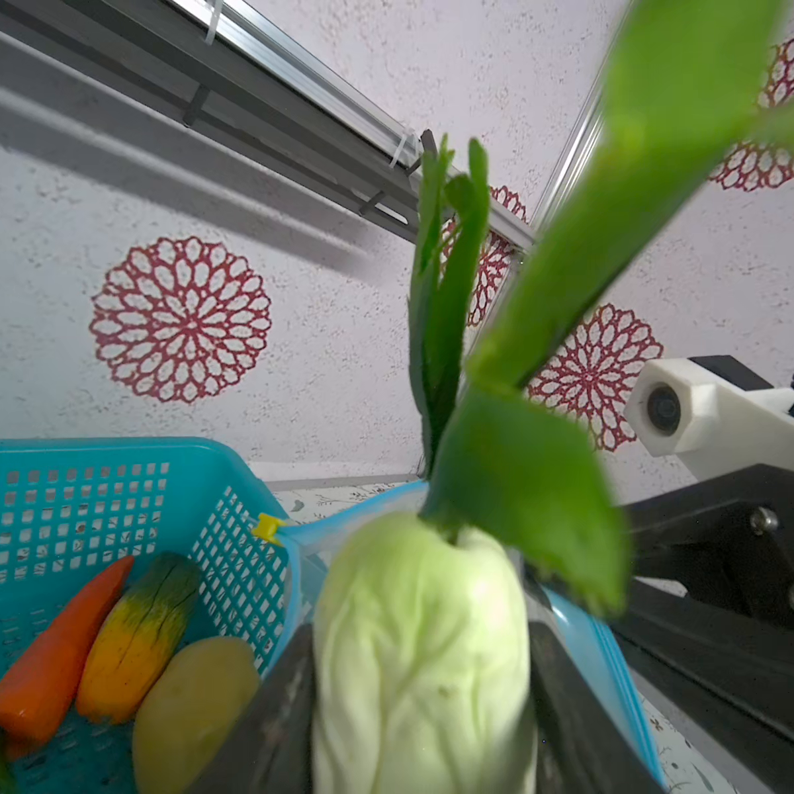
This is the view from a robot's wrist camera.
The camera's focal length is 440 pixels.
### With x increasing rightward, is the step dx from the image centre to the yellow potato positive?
no

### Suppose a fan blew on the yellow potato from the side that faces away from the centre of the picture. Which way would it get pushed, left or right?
right

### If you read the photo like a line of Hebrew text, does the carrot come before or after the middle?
after

